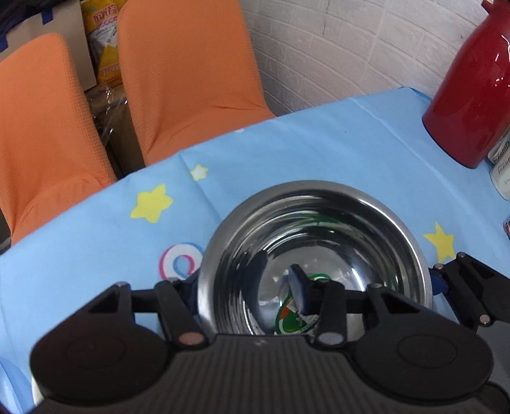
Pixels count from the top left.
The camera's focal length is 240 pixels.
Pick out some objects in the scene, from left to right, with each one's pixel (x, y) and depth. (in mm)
1. orange chair: [190, 75], 521 mm
2. green packet: [289, 320], 140 mm

